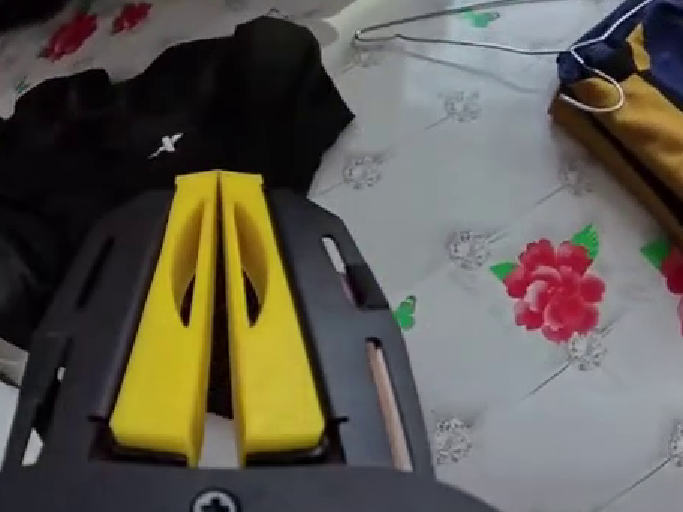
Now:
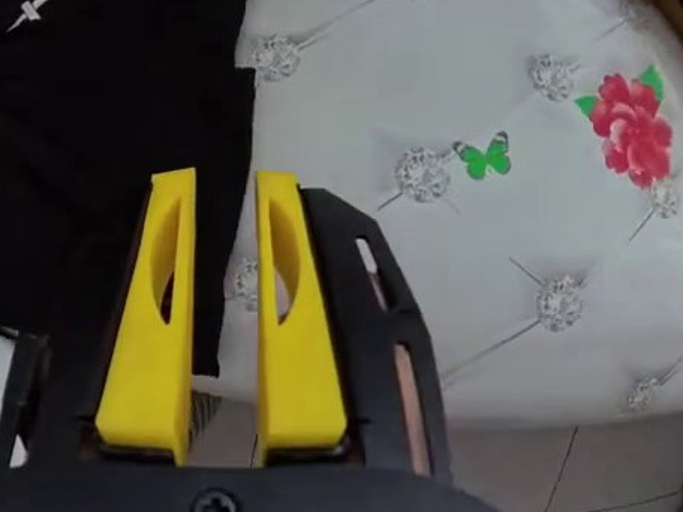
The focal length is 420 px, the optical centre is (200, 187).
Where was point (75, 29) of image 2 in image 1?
[127, 196]
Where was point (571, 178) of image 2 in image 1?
[475, 335]
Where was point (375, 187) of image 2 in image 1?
hidden
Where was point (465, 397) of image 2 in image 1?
hidden
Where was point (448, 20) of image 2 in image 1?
[383, 205]
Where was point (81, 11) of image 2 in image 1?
[133, 183]
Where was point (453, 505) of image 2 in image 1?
on the gripper
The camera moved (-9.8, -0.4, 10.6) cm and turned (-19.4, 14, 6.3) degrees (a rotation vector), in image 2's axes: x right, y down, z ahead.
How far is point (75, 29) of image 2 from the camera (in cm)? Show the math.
Match in image 1: (127, 196)
Lens distortion: too large to triangulate
Depth: about 29.7 cm
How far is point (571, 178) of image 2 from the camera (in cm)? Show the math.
Match in image 1: (475, 335)
Lens distortion: too large to triangulate
Depth: about 19.9 cm
